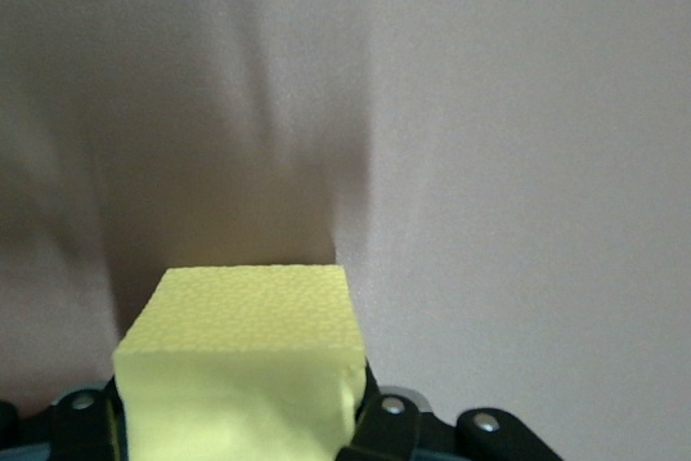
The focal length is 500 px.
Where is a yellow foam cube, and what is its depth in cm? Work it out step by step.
Location: (241, 361)
Opposite edges: (116, 377), (364, 377)
Span in pixels = 364 - 116 = 248 px
True span ~ 5.8 cm
Depth = focal length * true span / span in pixels = 500 * 5.8 / 248 = 11.7 cm
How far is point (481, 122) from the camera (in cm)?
16.3
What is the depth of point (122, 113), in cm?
14.9
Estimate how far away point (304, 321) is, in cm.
12.9
